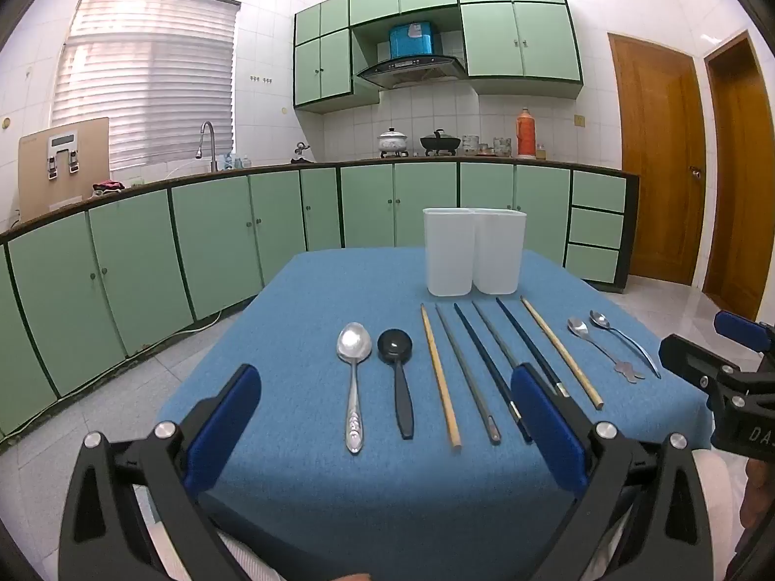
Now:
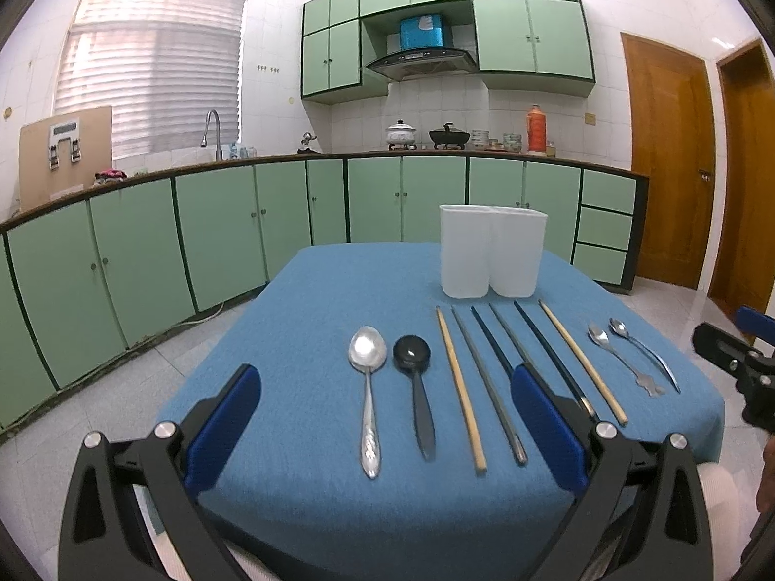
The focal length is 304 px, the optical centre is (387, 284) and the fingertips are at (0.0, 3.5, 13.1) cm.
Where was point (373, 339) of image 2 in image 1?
[359, 333]
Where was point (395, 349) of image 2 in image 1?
[379, 342]
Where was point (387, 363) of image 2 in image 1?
[372, 354]
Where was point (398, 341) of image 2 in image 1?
[382, 334]
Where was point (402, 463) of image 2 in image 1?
[383, 442]
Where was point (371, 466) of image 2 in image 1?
[354, 444]
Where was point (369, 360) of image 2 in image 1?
[355, 352]
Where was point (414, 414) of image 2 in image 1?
[395, 398]
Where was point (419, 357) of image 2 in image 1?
[402, 349]
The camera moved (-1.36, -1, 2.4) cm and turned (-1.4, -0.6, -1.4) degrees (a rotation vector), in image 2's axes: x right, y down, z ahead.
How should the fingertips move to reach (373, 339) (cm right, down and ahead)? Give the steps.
Same point in image 1: (359, 333)
Lens distortion: small
Corrected for the turn = (359, 333) rotated by (1.4, 0.6, 1.4) degrees = (361, 325)
Disparity in y = 325 - 339 = -14 px
Pixels from centre = 325 - 284 = 41 px
Depth = (focal length * move down - pixels from centre * move ahead) / disparity = (304 * (-1) - 41 * 2.4) / (-14) = (-304 - 98.4) / (-14) = -402.4 / (-14) = 28.7 cm
Right of the camera = (x - centre x) * depth / focal length = (373 - 387) * 28.7 / 304 = -1.3 cm
Down from the camera = (y - centre y) * depth / focal length = (339 - 284) * 28.7 / 304 = 5.2 cm
Offset = (right, down, depth) - fingertips = (-1.3, 5.2, 28.7) - (0.0, 3.5, 13.1) = (-1.3, 1.7, 15.6) cm
Between the fingers? no
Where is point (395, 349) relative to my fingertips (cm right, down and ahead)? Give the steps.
Same point in image 1: (379, 342)
Lens distortion: small
Corrected for the turn = (379, 342) rotated by (1.4, 0.6, 1.4) degrees = (381, 334)
Disparity in y = 334 - 349 = -15 px
Pixels from centre = 334 - 284 = 50 px
Depth = (focal length * move down - pixels from centre * move ahead) / disparity = (304 * (-1) - 50 * 2.4) / (-15) = (-304 - 120) / (-15) = -424 / (-15) = 28.3 cm
Right of the camera = (x - centre x) * depth / focal length = (395 - 387) * 28.3 / 304 = 0.7 cm
Down from the camera = (y - centre y) * depth / focal length = (349 - 284) * 28.3 / 304 = 6.1 cm
Offset = (right, down, depth) - fingertips = (0.7, 6.1, 28.3) - (0.0, 3.5, 13.1) = (0.7, 2.6, 15.2) cm
Between the fingers? no
